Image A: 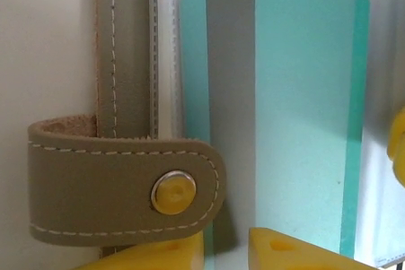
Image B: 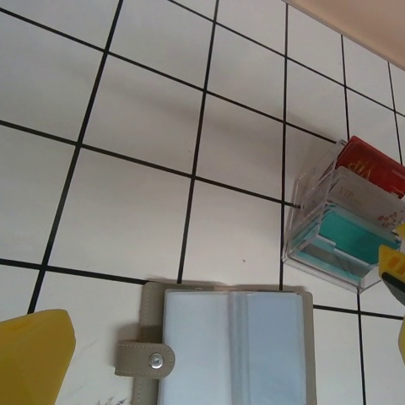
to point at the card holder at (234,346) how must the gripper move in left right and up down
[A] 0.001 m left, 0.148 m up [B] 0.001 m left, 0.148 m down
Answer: [B] 0.001 m left, 0.148 m down
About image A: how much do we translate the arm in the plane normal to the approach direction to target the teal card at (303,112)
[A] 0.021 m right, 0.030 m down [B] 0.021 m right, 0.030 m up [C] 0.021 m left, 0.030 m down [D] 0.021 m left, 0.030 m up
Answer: [B] 0.021 m right, 0.030 m up
